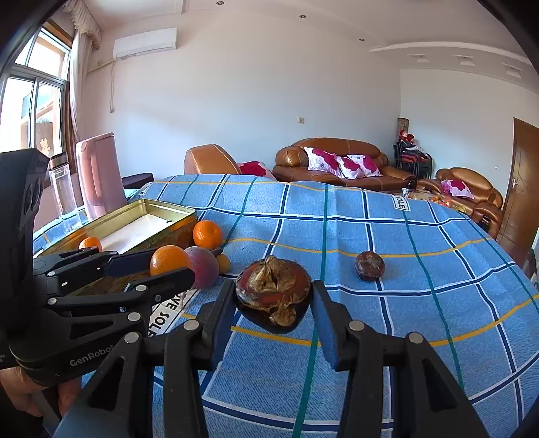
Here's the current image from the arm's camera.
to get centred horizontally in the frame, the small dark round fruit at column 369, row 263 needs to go left.
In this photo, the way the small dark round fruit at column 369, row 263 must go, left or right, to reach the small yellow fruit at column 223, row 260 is left.
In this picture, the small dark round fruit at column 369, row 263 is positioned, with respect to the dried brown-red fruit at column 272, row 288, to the right.
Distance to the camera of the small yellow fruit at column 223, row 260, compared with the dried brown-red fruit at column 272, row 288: farther.
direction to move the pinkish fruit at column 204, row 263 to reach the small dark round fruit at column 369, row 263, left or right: right
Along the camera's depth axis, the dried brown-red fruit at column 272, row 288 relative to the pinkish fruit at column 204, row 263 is closer.
